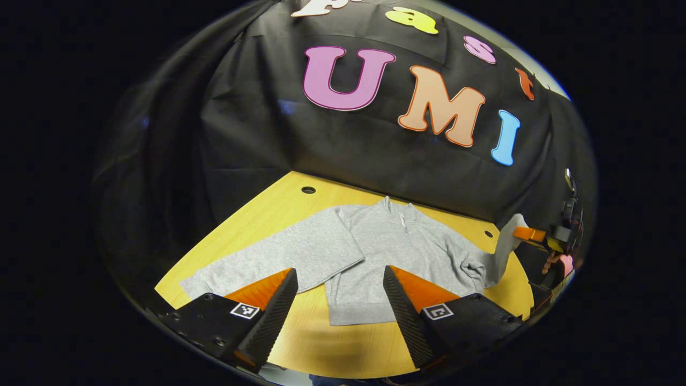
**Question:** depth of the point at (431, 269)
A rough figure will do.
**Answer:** Maybe 14 inches.

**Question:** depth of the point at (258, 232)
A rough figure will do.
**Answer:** Maybe 15 inches.

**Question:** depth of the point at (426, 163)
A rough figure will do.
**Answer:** Maybe 23 inches.

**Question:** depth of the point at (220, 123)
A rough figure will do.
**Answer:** Maybe 19 inches.

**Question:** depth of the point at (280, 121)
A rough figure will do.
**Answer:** Maybe 23 inches.

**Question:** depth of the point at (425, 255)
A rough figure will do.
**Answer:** Maybe 16 inches.

